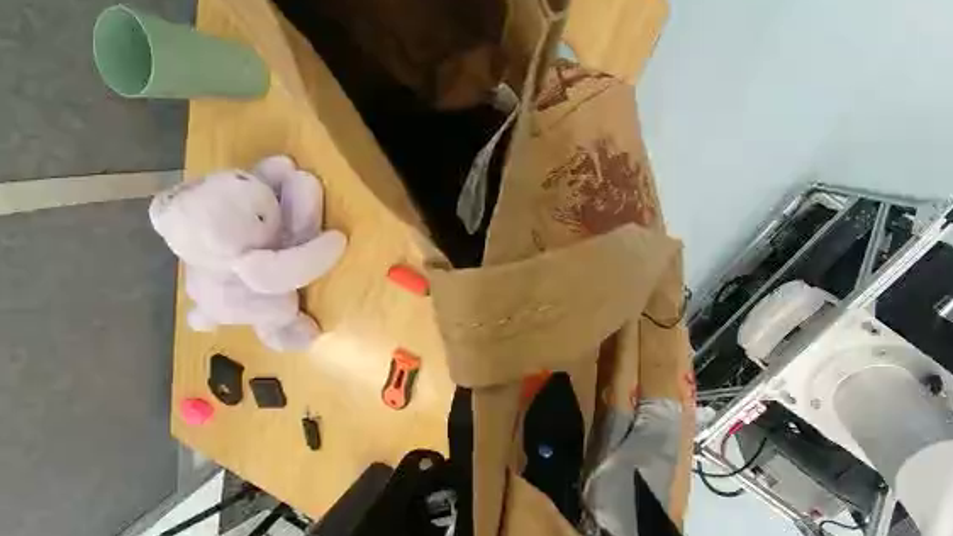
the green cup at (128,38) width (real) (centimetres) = 8.3
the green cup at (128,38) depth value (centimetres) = 44.5
